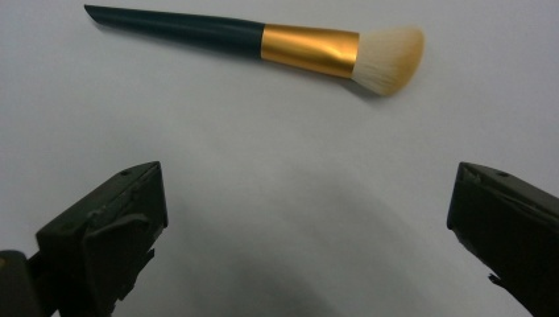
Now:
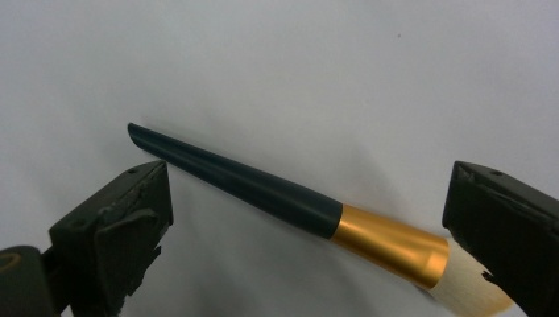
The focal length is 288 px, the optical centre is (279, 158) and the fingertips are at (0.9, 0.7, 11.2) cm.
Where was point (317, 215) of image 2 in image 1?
[243, 32]
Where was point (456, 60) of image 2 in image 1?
out of view
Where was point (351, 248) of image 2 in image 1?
[278, 58]
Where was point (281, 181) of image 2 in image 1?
[212, 18]
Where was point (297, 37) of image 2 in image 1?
out of view
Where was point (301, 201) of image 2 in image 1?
[229, 25]
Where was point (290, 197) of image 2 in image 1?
[220, 25]
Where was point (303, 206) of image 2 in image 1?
[232, 29]
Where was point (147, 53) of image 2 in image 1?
out of view
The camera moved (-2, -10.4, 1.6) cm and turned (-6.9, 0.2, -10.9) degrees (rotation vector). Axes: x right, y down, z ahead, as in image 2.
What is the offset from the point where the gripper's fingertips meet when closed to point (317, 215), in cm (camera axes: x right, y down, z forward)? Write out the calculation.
Match in image 1: (243, 32)
Lens distortion: small
Corrected for the turn = (243, 32) rotated by (6.9, -0.2, 10.9) degrees = (269, -17)
Disparity in y = -17 - 215 = -232 px
Pixels from centre = -17 - 158 = -175 px
Depth = (focal length × move down - pixels from centre × move ahead) / disparity = (288 × (-10.4) - (-175) × 1.6) / (-232) = (-2995.2 - (-280)) / (-232) = -2715.2 / (-232) = 11.7 cm
Right of the camera = (x - centre x) × depth / focal length = (317 - 279) × 11.7 / 288 = 1.5 cm
Down from the camera = (y - centre y) × depth / focal length = (215 - 158) × 11.7 / 288 = 2.3 cm
From the fingertips = (right, down, depth) - fingertips = (1.5, 2.3, 11.7) - (0.9, 0.7, 11.2) = (0.6, 1.6, 0.5) cm
Between the fingers? maybe
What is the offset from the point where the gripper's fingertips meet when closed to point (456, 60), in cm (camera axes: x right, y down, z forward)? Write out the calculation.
Match in image 1: out of view, so can't triangulate
Estimated depth ≈ 13.3 cm
Right of the camera = (x - centre x) × depth / focal length = (456 - 279) × 13.3 / 288 = 8.2 cm
Down from the camera = (y - centre y) × depth / focal length = (60 - 158) × 13.3 / 288 = -4.5 cm
From the fingertips = (right, down, depth) - fingertips = (8.2, -4.5, 13.3) - (0.9, 0.7, 11.2) = (7.3, -5.2, 2.1) cm
Between the fingers? no
